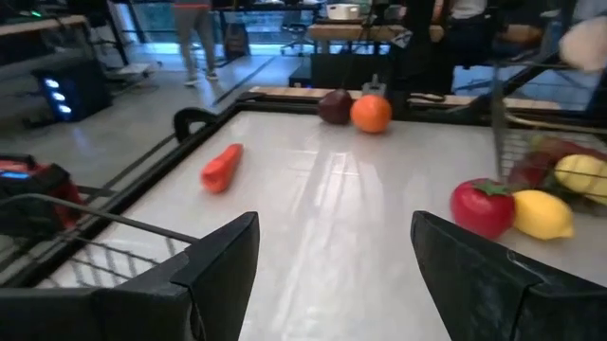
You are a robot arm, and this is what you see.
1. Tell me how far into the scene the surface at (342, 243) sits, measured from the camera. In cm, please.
The camera is 36.8 cm from the surface at (342, 243).
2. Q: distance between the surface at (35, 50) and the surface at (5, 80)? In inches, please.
~16.5 in
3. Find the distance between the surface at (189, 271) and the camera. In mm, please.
Roughly 64 mm from the viewpoint.
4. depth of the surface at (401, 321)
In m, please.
Its depth is about 0.283 m.
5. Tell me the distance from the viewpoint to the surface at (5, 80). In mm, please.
The camera is 2568 mm from the surface at (5, 80).
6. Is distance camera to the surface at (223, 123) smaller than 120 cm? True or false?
true
